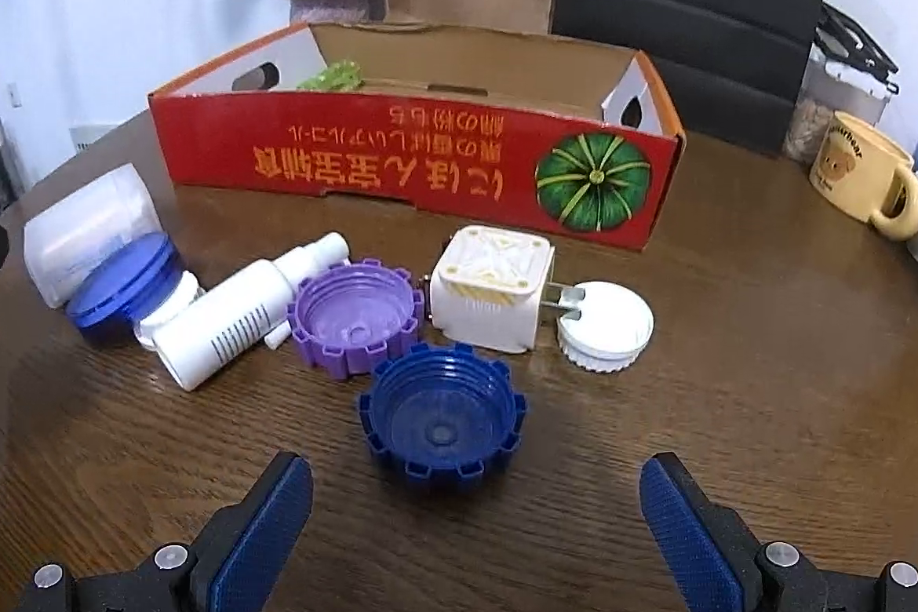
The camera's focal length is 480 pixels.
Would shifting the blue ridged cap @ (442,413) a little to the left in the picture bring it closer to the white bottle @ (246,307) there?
yes
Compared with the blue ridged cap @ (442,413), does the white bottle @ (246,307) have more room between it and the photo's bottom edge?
yes
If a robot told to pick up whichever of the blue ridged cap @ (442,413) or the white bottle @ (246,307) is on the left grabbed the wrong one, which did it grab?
the blue ridged cap
